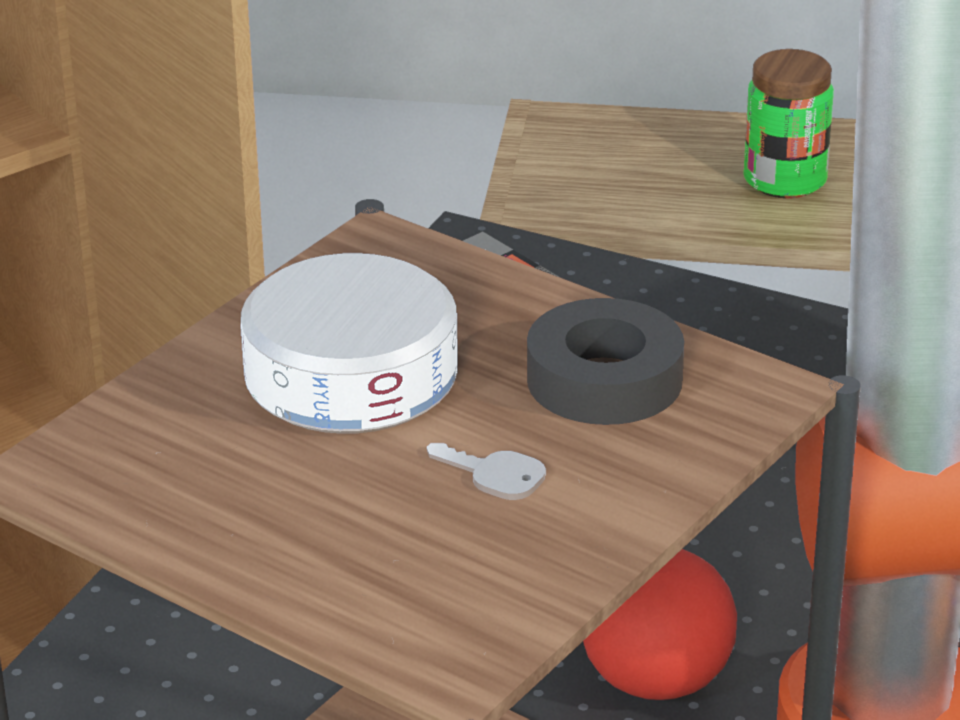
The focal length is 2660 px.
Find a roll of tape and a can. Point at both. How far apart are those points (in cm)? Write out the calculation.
Roll of tape: pixel (605, 383), depth ≈ 102.8 cm
Can: pixel (349, 343), depth ≈ 102.4 cm
Difference across the image ≈ 10.0 cm
Depth difference = 102.8 − 102.4 = 0.4 cm
Straight-line distance = √(difference across the image² + depth difference²) = √(10.0² + 0.4²) = 10.0 cm
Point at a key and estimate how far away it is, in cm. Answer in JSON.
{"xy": [496, 471], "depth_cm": 100.8}
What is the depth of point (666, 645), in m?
1.257
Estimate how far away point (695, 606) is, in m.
1.262
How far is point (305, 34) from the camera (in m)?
3.664
